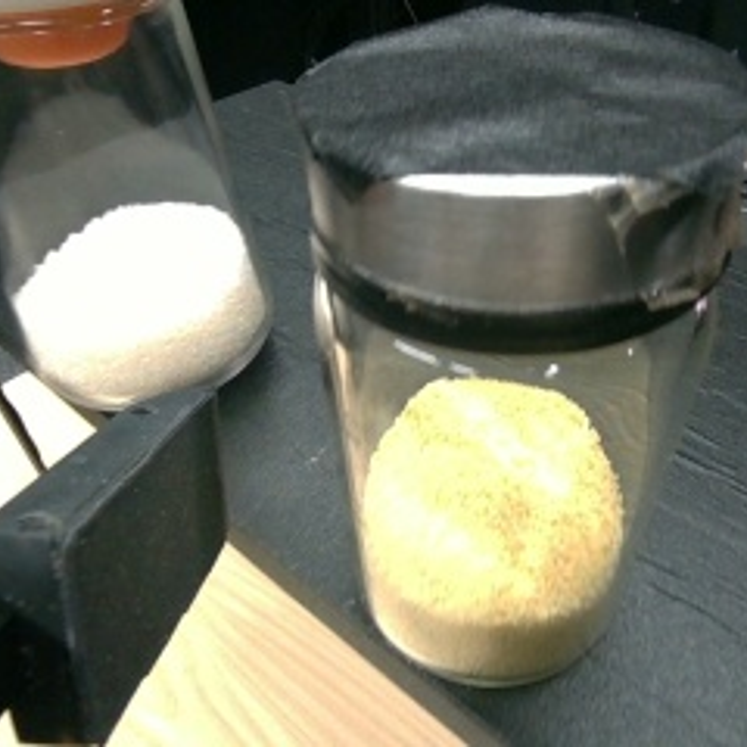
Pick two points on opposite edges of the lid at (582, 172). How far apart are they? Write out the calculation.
True size ≈ 4.6 cm
Edge pixels: (309, 172), (742, 172)
Size in pixels = 742 − 309 = 433 px
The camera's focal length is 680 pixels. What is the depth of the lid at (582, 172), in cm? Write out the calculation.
Distance = focal length × true size ÷ size in pixels = 680 × 4.6 ÷ 433 = 7.2 cm
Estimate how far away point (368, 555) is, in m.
0.122
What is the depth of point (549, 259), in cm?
6.7
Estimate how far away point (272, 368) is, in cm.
20.0
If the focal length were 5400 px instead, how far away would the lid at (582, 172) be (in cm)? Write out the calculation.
Distance = focal length × true size ÷ size in pixels = 5400 × 4.6 ÷ 433 = 57.4 cm
